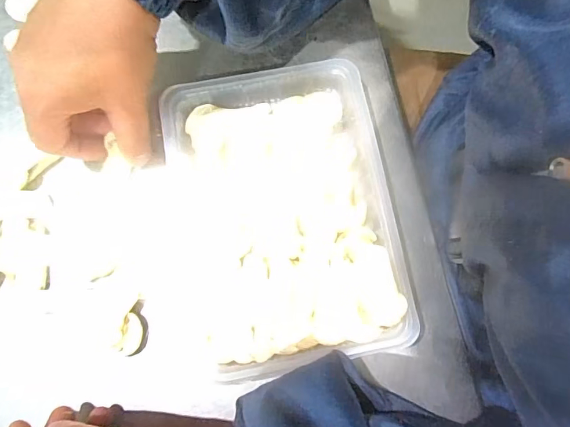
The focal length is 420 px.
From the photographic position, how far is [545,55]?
0.165m

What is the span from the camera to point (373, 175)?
0.993ft

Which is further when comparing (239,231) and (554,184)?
(239,231)

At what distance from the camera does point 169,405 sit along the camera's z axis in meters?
0.291

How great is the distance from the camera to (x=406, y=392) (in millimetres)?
286

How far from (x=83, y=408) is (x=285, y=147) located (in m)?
0.228

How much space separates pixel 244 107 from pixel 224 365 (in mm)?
183

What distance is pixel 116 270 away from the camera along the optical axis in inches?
12.09

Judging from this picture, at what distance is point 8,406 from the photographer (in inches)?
11.62

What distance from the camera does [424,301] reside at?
11.93 inches

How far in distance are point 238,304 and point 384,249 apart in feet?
0.342

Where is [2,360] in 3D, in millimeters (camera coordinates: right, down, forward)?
(-195, 101, 301)

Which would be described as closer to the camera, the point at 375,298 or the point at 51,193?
the point at 375,298

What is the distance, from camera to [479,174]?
21.1 cm

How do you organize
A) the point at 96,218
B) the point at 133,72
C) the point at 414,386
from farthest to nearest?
the point at 96,218
the point at 414,386
the point at 133,72

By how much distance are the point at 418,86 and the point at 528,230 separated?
10.42 inches

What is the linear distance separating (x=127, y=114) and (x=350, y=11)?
7.95 inches

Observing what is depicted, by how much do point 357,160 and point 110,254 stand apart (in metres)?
0.191

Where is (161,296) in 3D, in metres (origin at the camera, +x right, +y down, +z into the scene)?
(-0.086, 0.058, 0.301)

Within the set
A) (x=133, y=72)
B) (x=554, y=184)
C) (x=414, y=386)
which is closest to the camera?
(x=554, y=184)

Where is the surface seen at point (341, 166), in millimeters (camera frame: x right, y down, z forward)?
(42, -35, 310)

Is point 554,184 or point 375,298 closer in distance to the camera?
point 554,184

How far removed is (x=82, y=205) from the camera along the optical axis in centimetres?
32.0
